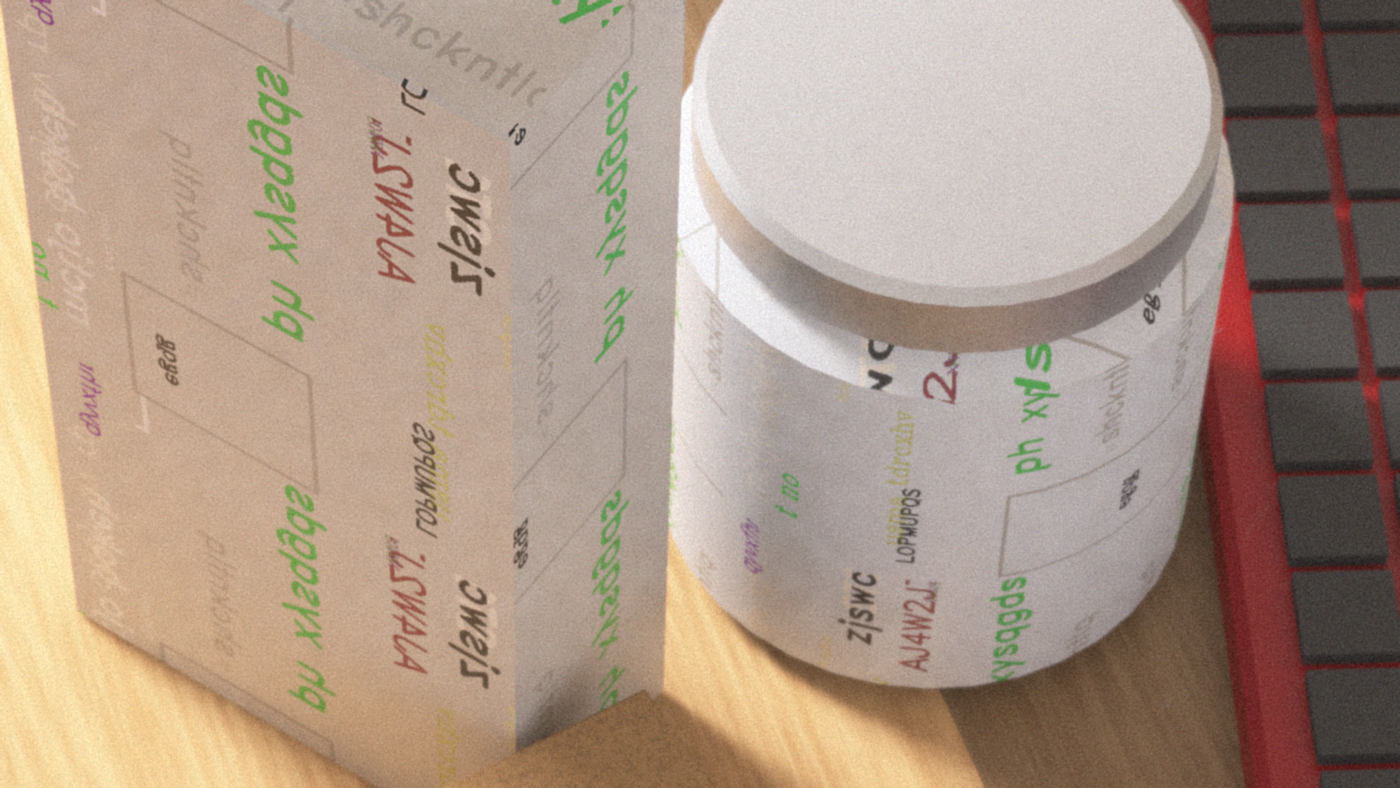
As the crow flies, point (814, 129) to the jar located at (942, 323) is 1.5 inches.
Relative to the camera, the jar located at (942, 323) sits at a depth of 29.8 inches.
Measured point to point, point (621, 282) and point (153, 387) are 3.3 inches apart.
